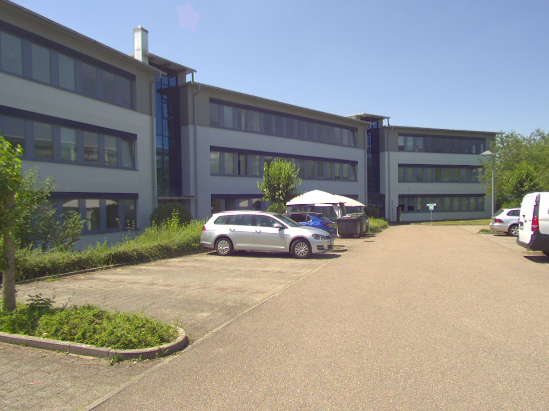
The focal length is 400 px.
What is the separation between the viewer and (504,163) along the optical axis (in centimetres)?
3471

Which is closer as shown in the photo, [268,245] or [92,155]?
[268,245]

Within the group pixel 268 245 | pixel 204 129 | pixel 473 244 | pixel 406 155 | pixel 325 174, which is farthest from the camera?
pixel 406 155

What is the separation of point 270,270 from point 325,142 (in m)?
27.3

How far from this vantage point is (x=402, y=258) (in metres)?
12.0

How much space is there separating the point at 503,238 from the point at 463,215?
27.7 metres

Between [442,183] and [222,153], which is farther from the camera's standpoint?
[442,183]

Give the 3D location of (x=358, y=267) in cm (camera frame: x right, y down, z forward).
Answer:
(217, 155, 1023)

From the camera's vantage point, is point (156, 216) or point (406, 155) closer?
point (156, 216)

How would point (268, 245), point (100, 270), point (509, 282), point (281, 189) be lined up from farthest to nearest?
point (281, 189) → point (268, 245) → point (100, 270) → point (509, 282)

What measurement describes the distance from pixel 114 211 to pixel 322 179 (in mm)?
18664

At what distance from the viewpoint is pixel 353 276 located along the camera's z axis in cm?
891

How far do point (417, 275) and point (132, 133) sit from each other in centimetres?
1809

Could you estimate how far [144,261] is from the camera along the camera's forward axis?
454 inches

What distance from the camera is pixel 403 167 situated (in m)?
42.5

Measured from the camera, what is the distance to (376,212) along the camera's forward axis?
121 ft

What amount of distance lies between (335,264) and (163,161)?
17576 millimetres

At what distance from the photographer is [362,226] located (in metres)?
22.0

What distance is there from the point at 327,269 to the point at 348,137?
30.0 m

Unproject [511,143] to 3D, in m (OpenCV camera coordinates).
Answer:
(21.12, -5.40, 35.20)

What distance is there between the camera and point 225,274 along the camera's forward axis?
935 centimetres

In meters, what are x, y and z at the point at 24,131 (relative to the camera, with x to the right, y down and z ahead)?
(-10.24, -2.97, 16.68)

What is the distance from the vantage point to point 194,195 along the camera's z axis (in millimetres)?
26327
